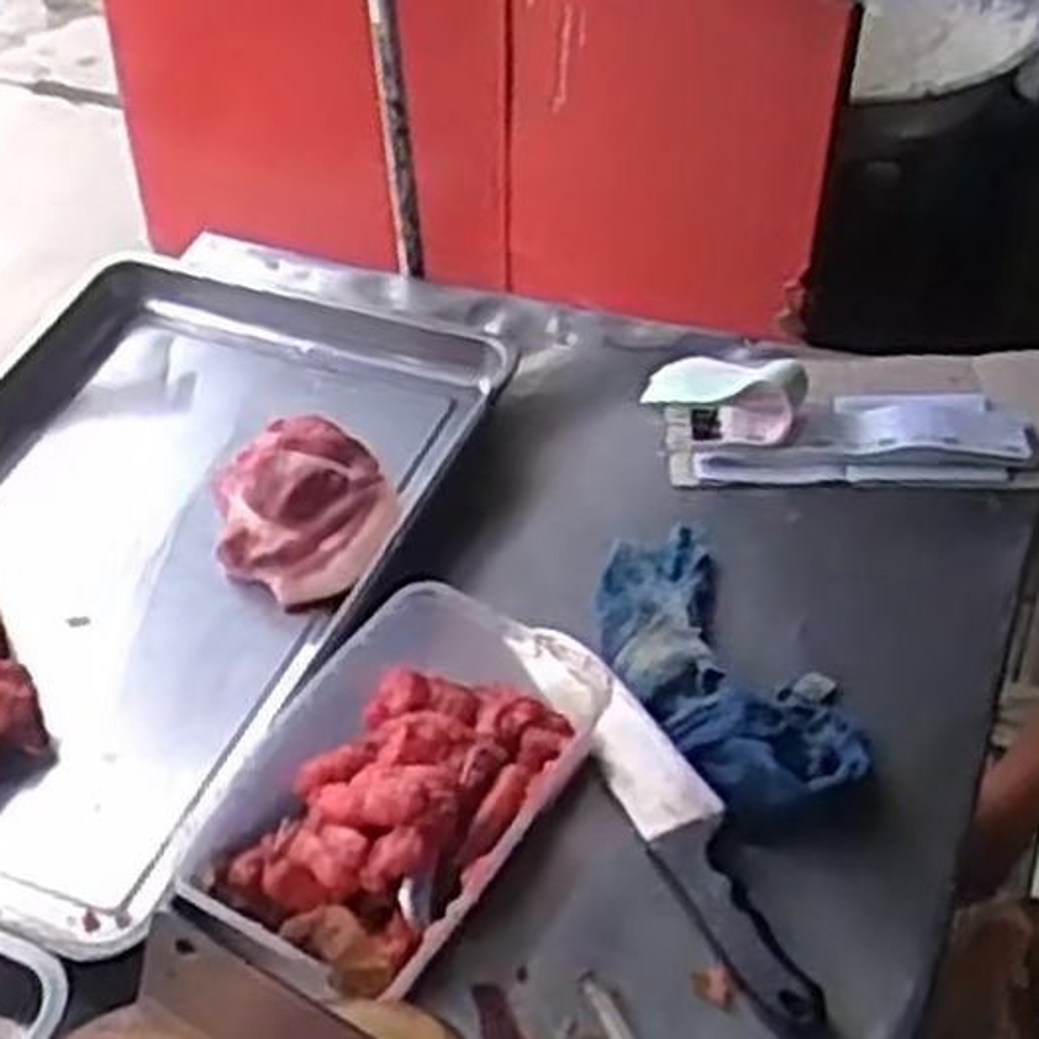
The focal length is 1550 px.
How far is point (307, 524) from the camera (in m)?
1.078
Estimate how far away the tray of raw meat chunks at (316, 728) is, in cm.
90.3
